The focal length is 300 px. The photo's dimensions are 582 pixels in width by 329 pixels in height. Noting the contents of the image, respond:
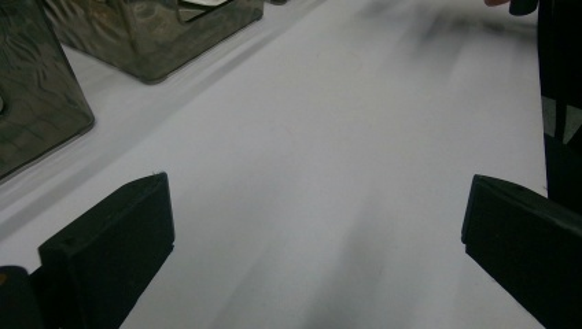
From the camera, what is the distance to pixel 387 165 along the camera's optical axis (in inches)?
7.54

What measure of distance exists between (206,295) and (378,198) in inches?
4.16

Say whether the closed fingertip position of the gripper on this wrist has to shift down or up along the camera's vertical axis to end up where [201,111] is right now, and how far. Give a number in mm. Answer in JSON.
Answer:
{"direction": "up", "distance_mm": 44}

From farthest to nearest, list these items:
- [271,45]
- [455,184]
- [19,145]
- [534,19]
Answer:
1. [534,19]
2. [271,45]
3. [455,184]
4. [19,145]

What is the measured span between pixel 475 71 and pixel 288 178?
0.729ft

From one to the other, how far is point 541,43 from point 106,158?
17.37 inches

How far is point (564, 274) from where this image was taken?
0.201 feet

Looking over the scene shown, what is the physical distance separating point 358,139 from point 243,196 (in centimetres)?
8.9

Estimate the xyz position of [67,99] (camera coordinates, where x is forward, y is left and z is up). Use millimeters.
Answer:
(162, 122, 36)

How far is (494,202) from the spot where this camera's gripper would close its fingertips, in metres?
0.057

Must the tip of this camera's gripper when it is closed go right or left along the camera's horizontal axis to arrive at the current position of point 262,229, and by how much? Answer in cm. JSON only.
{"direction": "left", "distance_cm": 2.4}

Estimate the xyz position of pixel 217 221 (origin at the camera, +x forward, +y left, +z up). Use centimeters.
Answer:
(15.4, 3.8, -2.9)

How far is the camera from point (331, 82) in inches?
9.49

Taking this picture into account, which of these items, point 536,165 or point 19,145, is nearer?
point 19,145

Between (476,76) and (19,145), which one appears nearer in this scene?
(19,145)

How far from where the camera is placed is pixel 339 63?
0.261 metres

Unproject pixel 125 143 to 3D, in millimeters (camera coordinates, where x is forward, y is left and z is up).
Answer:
(179, 100, 13)

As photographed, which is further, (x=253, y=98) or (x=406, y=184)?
(x=253, y=98)

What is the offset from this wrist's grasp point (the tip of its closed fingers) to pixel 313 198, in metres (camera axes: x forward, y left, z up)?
(0.056, -0.003, -0.012)

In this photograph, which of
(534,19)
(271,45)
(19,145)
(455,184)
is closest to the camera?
(19,145)

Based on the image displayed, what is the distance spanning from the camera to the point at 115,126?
0.612 ft

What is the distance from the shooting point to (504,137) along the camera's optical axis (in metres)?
0.222

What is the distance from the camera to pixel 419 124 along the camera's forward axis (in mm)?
221

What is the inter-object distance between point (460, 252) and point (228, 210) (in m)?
0.126

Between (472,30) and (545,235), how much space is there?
348 mm

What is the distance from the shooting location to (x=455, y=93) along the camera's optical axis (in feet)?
0.822

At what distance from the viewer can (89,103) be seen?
197mm
